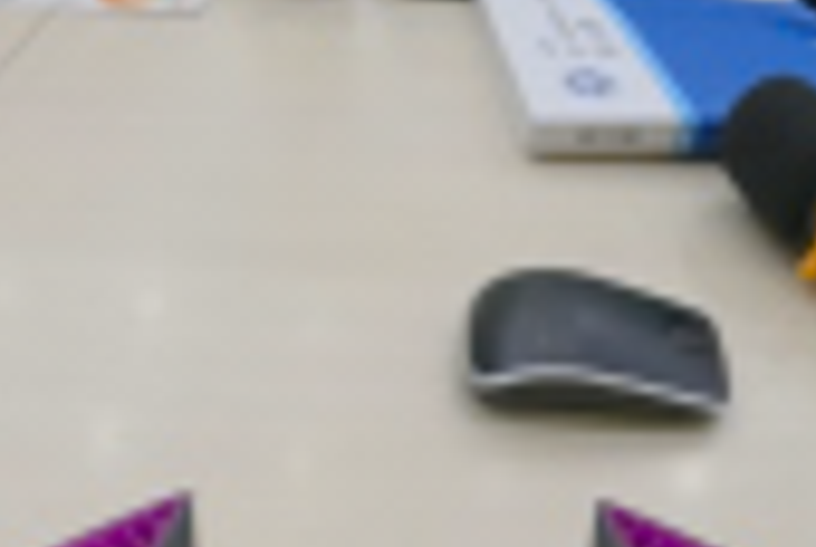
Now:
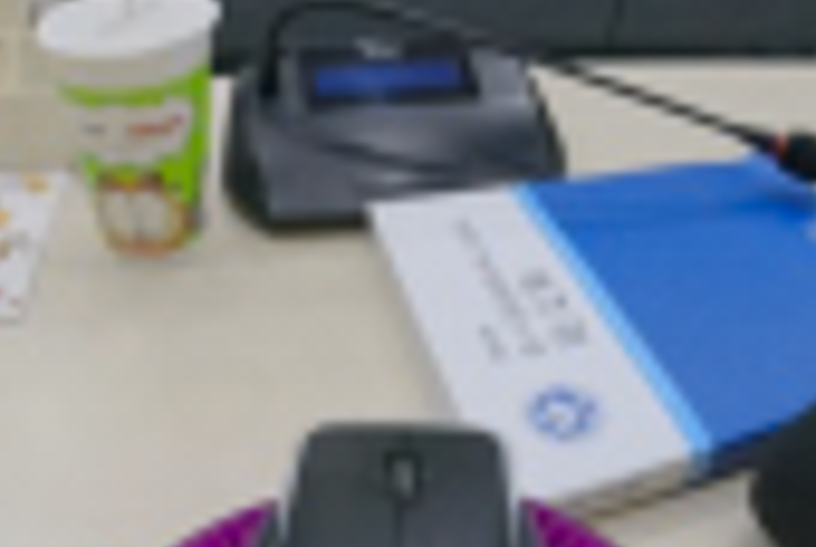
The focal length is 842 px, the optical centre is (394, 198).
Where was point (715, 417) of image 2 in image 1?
[706, 111]
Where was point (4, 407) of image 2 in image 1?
[180, 57]
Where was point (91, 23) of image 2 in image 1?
out of view
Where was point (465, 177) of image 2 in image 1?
out of view
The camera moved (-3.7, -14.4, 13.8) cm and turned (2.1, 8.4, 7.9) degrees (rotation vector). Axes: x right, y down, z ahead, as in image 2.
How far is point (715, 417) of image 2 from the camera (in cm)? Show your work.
Same point in image 1: (706, 111)
Lens distortion: too large to triangulate
Depth ≈ 33.1 cm
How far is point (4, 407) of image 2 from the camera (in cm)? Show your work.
Same point in image 1: (180, 57)
Lens distortion: too large to triangulate
Depth ≈ 35.6 cm
